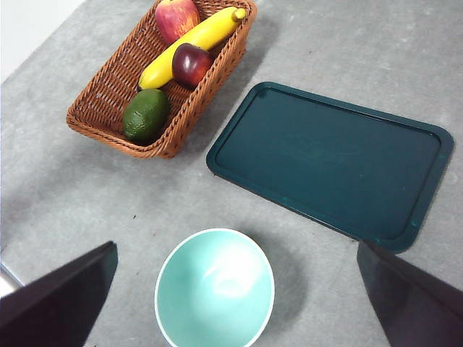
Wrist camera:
Vertical fingertip aim correction toward the teal bowl at x=215, y=288 (wrist cam)	down
left or right from the jaws to the dark flat tray at x=333, y=163	right
the teal bowl at x=215, y=288 forward offset from the fingertips along the gripper's axis (inches)	8
L/R of the teal bowl at x=215, y=288 w.r.t. gripper	left
the avocado at x=145, y=113 left-right relation to gripper	left
